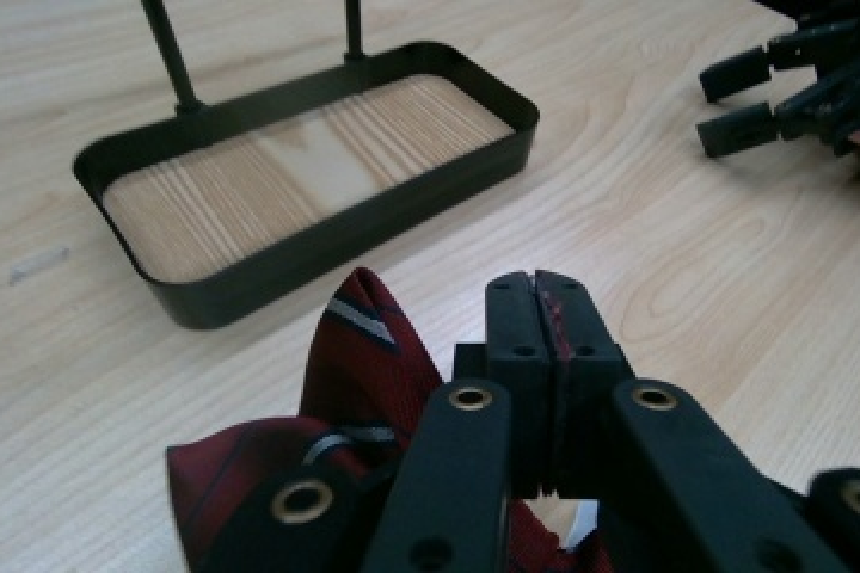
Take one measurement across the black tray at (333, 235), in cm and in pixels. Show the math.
True size ≈ 18.5 cm
Opposite edges: (98, 209), (413, 43)
Size in the image = √((413 − 98)² + (209 − 43)²) = 356 px
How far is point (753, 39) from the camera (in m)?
0.43
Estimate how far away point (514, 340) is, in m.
0.09
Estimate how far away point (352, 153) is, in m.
0.27
